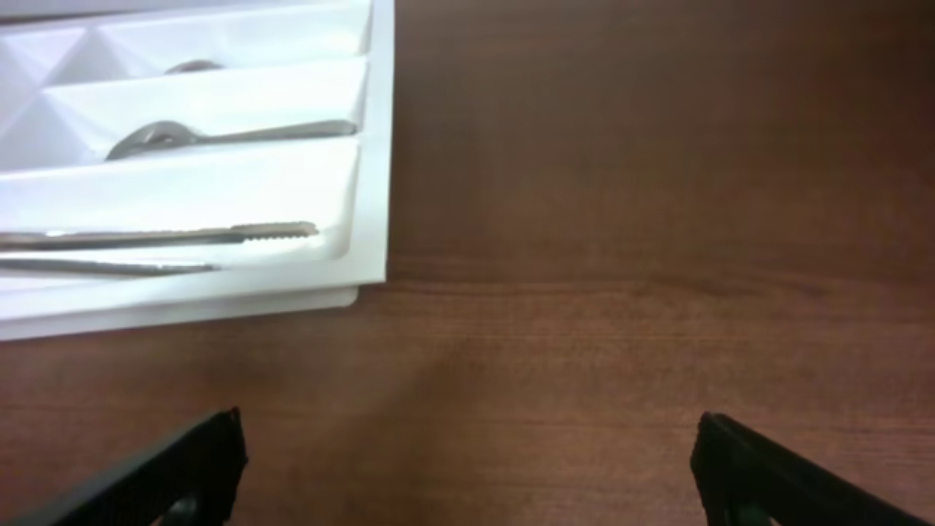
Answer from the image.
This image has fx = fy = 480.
Robot, is the metal utensil near (167, 133) under 10 inches from your finger tips?
[A] No
[B] Yes
[A]
what's the in-plane offset to the tray near (329, 82) from the tool tip's line
[A] 4.0 inches left, then 1.8 inches up
[B] 4.0 inches right, then 1.8 inches down
[C] 4.0 inches right, then 1.8 inches up
[D] 4.0 inches left, then 1.8 inches down
[A]
Tell me how much farther the gripper must advance to line up with the tray near (329, 82).
[A] 12.0 inches
[B] 20.3 inches
[A]
